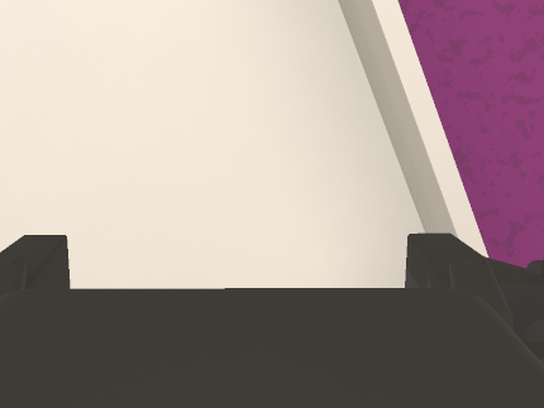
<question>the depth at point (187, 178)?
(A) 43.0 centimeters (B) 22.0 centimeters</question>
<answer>B</answer>
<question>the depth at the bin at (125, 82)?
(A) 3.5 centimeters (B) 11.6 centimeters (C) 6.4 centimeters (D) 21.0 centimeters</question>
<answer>D</answer>
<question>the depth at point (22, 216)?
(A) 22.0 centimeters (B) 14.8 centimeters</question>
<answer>A</answer>
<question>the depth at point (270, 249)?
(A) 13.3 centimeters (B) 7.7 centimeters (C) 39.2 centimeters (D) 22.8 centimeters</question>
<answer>D</answer>
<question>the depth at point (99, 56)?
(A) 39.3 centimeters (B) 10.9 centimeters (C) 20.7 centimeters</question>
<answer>C</answer>
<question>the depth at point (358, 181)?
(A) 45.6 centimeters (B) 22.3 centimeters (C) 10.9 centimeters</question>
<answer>B</answer>
